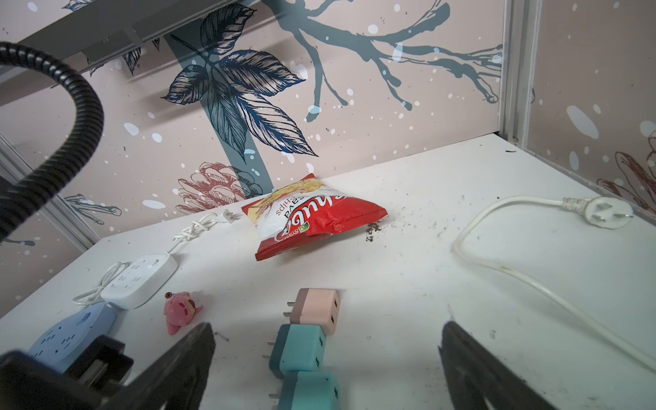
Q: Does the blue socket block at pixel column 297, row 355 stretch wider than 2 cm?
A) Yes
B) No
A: A
